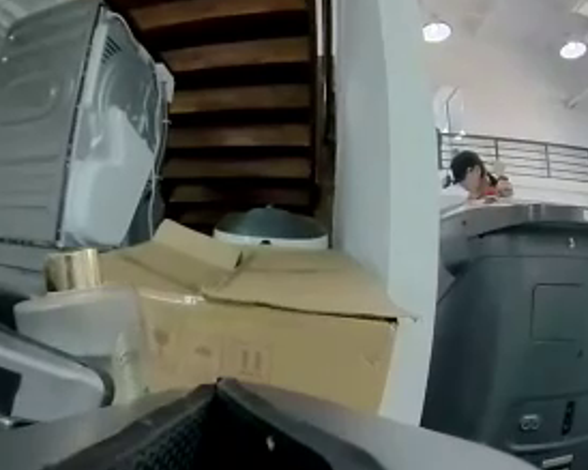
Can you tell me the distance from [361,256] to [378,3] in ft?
2.087

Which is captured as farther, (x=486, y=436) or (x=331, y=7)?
(x=331, y=7)

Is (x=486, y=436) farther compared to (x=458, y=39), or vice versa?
(x=458, y=39)

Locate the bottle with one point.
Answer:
(65,312)

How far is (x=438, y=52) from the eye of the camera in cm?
560.9

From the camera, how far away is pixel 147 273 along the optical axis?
0.638m

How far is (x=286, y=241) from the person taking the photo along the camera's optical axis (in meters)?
1.309

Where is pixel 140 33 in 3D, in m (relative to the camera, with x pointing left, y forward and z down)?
(0.547, 1.001, -0.775)

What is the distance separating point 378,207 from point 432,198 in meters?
0.137

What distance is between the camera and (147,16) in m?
1.426

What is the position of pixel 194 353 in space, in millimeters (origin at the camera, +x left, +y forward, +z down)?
(121, 381, 151)

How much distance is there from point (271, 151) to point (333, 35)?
0.900 meters

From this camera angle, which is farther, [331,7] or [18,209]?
[331,7]

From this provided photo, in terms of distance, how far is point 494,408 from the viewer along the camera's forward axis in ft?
2.169

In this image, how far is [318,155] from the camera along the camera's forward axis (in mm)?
2176

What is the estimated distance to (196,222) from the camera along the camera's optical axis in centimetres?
260.9

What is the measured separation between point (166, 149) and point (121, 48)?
51.96 inches

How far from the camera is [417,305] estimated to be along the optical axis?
1.945 feet
